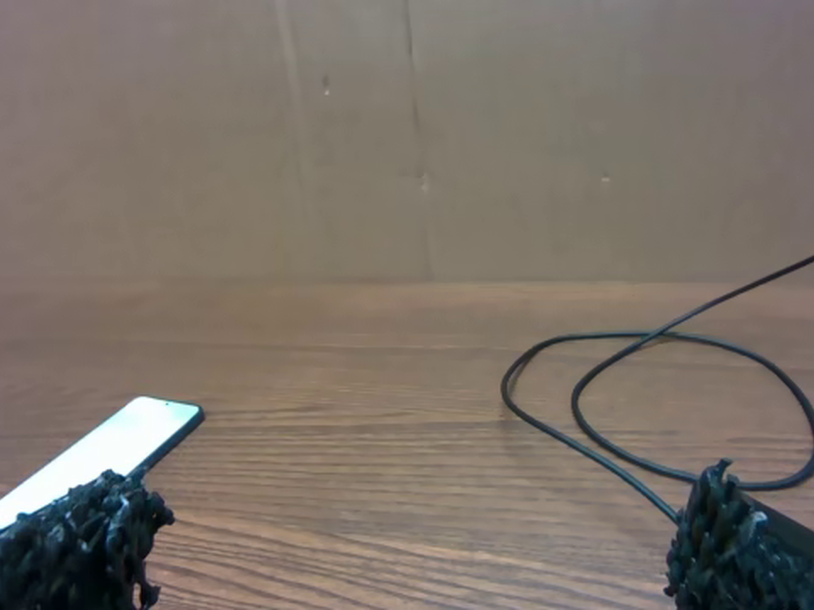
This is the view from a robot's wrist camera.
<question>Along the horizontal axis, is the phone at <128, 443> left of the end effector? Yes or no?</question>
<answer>yes</answer>
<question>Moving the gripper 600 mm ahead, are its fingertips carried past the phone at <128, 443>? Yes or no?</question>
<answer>yes</answer>
